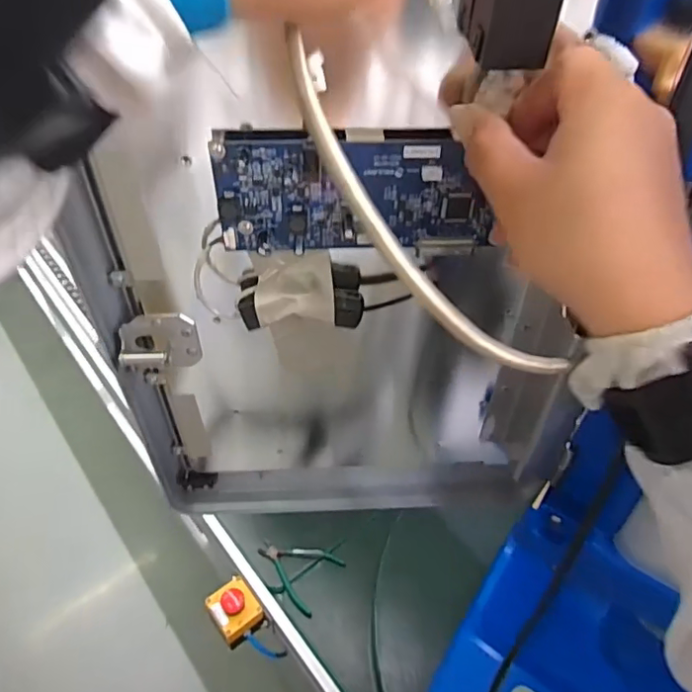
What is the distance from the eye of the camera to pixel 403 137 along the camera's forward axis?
11.76 inches

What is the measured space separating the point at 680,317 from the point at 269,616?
870 mm

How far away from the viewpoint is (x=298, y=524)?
98.8 cm

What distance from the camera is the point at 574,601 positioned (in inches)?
27.44

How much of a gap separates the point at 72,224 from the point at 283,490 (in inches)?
12.71

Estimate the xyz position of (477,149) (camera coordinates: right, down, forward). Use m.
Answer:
(0.062, -0.092, 0.259)

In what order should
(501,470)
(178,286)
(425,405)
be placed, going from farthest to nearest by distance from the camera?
(425,405) > (178,286) > (501,470)

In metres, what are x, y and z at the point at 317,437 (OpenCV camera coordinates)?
(-0.041, 0.133, 0.809)

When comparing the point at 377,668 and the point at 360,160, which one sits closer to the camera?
the point at 360,160

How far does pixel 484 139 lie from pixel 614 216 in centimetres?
7.1

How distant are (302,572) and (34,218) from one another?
891 mm

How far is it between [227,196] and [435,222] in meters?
0.120

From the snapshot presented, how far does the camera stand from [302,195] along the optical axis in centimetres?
31.0

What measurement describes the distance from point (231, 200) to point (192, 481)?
12.42 inches

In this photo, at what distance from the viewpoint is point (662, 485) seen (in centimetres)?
23.7

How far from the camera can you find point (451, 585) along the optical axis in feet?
3.016

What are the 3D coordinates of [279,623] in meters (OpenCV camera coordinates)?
(-0.108, 0.450, 0.900)

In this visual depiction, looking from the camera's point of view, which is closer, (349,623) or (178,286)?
(178,286)

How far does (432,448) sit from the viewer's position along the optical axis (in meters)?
1.017

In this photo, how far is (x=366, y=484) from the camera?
0.547m

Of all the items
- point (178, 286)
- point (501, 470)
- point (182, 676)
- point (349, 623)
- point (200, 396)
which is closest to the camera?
point (501, 470)

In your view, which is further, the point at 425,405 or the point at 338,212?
the point at 425,405

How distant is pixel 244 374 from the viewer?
2.530 feet
